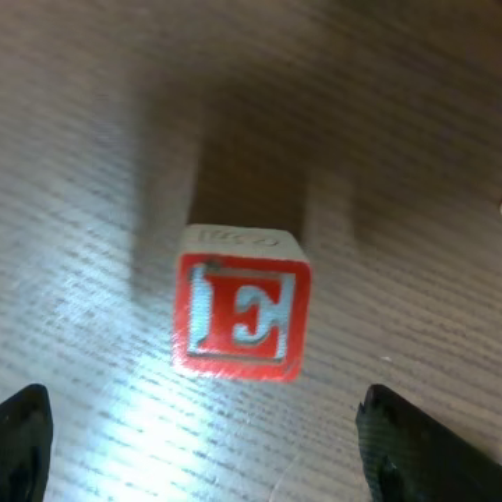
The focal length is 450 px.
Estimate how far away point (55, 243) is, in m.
0.132
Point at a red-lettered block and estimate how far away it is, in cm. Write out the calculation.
Position in the image: (243, 265)
Edge pixels: (176, 298), (307, 307)
Size in the image = √((307 - 176)² + (307 - 298)²) = 131 px
True size ≈ 2.9 cm
Distance = focal length × true size / size in the image = 450 × 2.9 / 131 = 10.0 cm
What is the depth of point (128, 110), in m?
0.121
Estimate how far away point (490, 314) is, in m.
0.133
